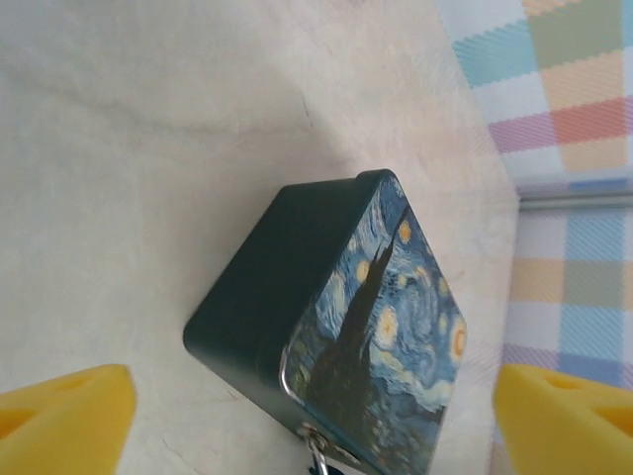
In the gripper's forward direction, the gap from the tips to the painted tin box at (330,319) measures 7.1 centimetres.
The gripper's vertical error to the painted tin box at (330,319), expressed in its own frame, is 3.5 centimetres down.
